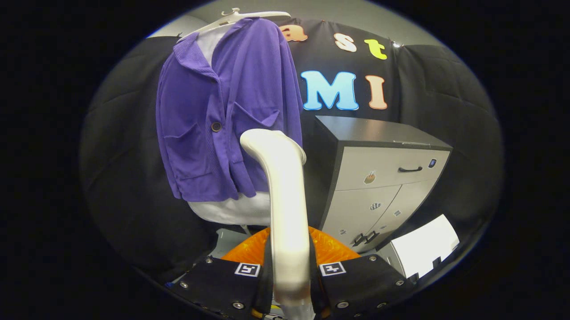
the point at column 191, row 80 camera depth = 214mm.
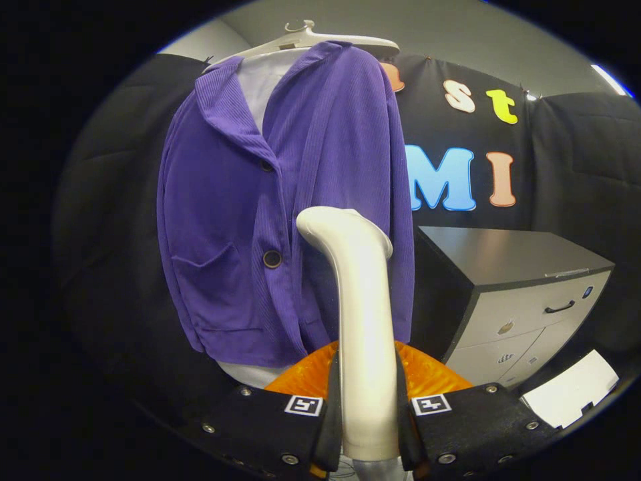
the drawer cabinet at pixel column 521, row 300 camera depth = 225mm.
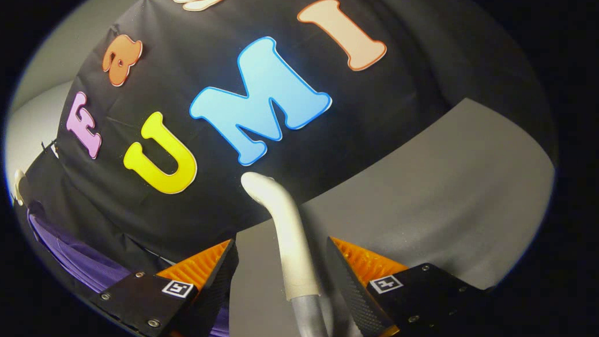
the point at column 282, row 26 camera depth = 372mm.
